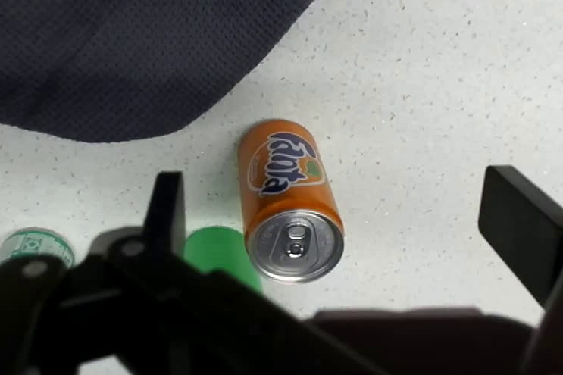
**Could a parallel gripper set to 7 centimeters close around the upright orange Fanta can at pixel (281, 173)?
A. Yes
B. No**
A. Yes

**Tell me the distance from the camera to the crumpled dark cloth at pixel (79, 14).
A. 76.2 centimeters
B. 47.8 centimeters
C. 29.9 centimeters**
C. 29.9 centimeters

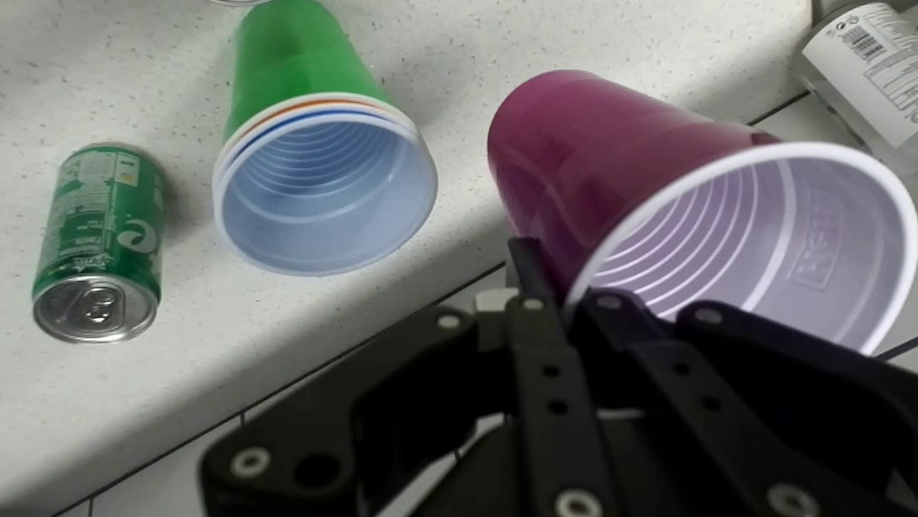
**Tell me the distance from the camera to the small green can at pixel (101, 220).
A. 48.7 centimeters
B. 77.8 centimeters
C. 19.1 centimeters
D. 30.5 centimeters**
D. 30.5 centimeters

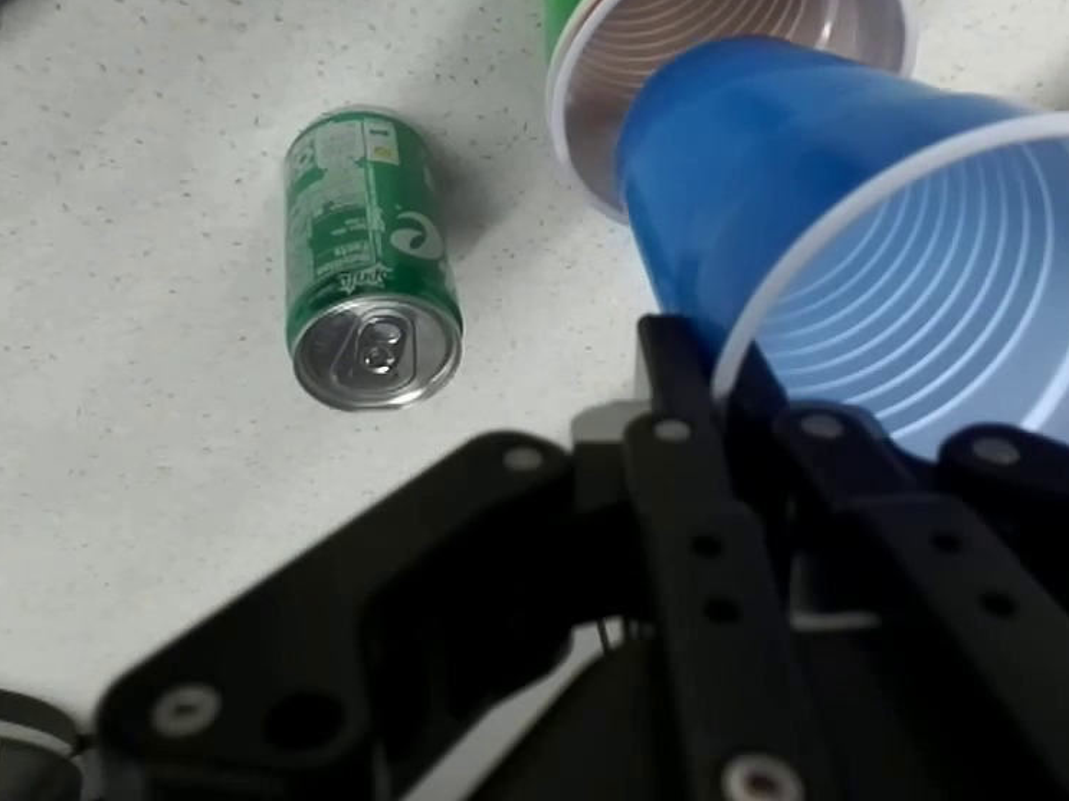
**Tell me the distance from the camera to the green can at pixel (363, 210).
A. 5.0 centimeters
B. 18.4 centimeters
C. 9.6 centimeters
D. 35.2 centimeters**
D. 35.2 centimeters

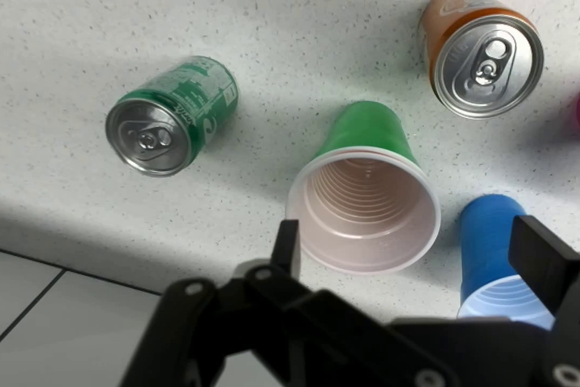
**Tell me the distance from the camera to the orange Fanta can at pixel (486, 66).
A. 8.1 centimeters
B. 12.7 centimeters
C. 19.9 centimeters**
C. 19.9 centimeters

